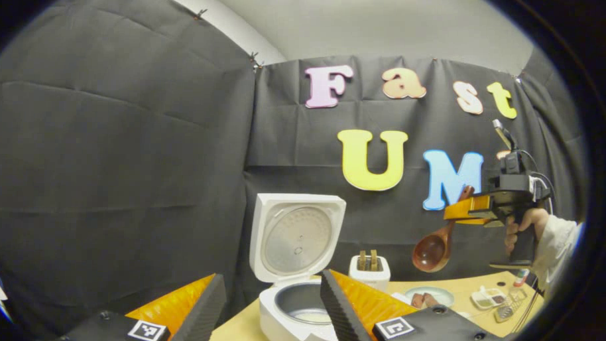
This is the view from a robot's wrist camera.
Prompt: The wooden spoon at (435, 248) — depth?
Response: roughly 31.8 cm

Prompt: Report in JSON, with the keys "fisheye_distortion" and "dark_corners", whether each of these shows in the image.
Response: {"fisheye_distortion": true, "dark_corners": true}

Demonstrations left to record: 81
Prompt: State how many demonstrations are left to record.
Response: 81 demonstrations

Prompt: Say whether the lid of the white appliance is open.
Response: Yes, it's open.

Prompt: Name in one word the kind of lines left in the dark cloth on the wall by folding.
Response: Creases

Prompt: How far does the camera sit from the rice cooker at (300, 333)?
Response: roughly 28.9 cm

